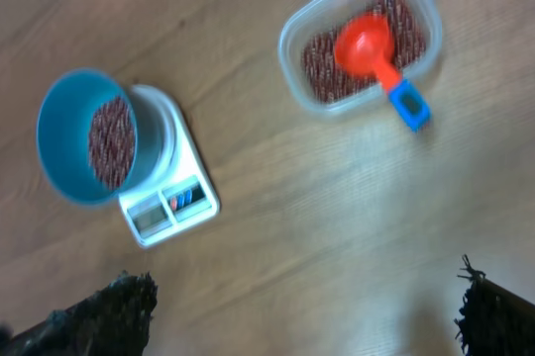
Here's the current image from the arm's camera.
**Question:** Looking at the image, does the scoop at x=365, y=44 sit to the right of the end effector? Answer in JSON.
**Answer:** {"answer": true}

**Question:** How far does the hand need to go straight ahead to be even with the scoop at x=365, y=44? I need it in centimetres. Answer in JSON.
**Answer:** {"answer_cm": 28.9}

